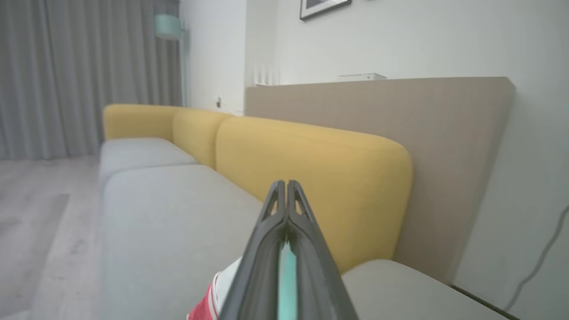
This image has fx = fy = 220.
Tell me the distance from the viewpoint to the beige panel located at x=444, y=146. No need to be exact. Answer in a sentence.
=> From the lens, the beige panel located at x=444, y=146 is about 27in away.
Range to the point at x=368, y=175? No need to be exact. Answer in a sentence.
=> The z-distance from the camera to the point at x=368, y=175 is 25in.
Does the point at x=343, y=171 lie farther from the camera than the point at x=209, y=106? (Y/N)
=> N
